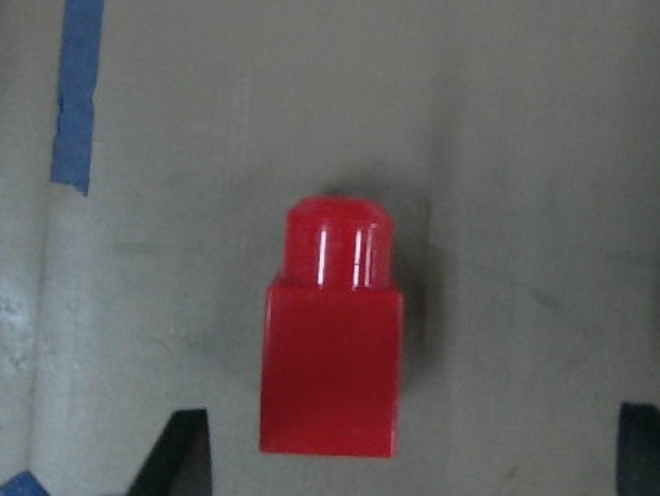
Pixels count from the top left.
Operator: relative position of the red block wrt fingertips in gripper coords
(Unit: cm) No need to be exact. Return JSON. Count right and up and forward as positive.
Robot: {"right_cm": -2, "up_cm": 3, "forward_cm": -1}
